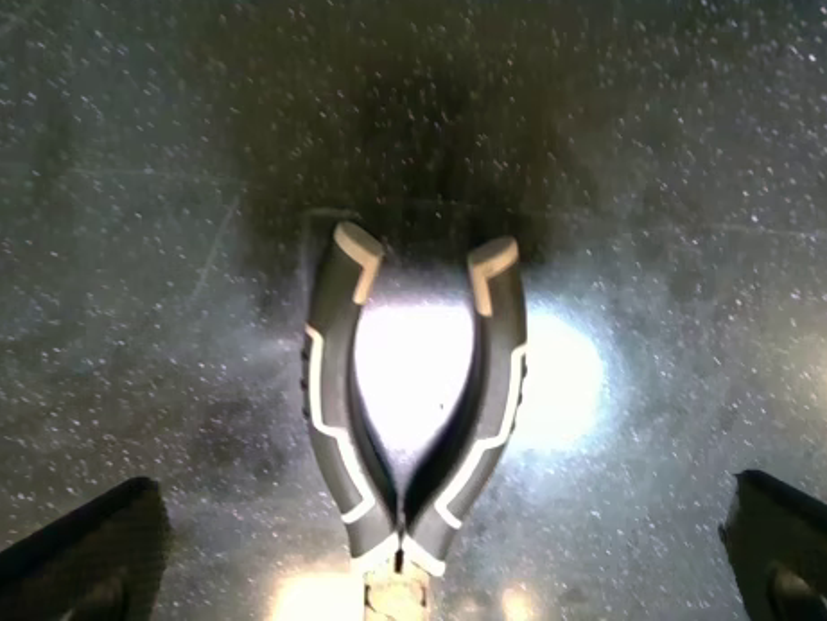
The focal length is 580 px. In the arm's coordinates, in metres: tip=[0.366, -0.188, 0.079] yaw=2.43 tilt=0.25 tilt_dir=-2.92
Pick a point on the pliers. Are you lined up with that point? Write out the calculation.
Pliers: at (332, 392)
Going straight down, the gripper lands at: (413, 364)
Offset right in the picture ~ -0.021 m
Offset up in the picture ~ -0.001 m
Picture right, in the arm's axes = (cos(yaw), sin(yaw)) = (cos(2.43), sin(2.43)) = (-0.757, 0.653)
Picture up, in the arm's axes = (-sin(yaw), cos(yaw)) = (-0.653, -0.757)
Move = offset right * picture right + offset up * picture up = -0.021 * (-0.757, 0.653) + (-0.001) * (-0.653, -0.757) = (0.017, -0.013) m
Target = tip + move = (0.366, -0.188) + (0.017, -0.013) = (0.383, -0.201) m
Distance to move = sqrt(0.017**2 + (-0.013)**2) = 0.021 m
Lined up (within 0.02 m)? 0.021 >= 0.02, so no
